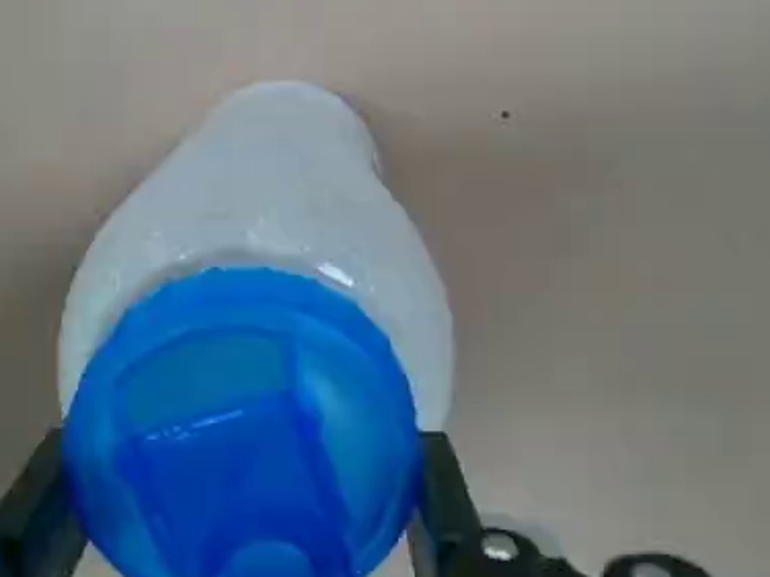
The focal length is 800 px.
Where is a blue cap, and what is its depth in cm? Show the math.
Pixel: (243, 438)
Endpoints: (120, 321), (371, 567)
Apparent size = √((371 − 120)² + (567 − 321)²) = 351 px
Physical size ≈ 5.9 cm
Depth = focal length × physical size ÷ apparent size = 800 × 5.9 ÷ 351 = 13.4 cm
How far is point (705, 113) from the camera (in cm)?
35.9
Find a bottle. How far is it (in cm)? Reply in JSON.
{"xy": [257, 327], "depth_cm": 13.2}
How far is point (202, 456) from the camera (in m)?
0.13
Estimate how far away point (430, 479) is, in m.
0.13
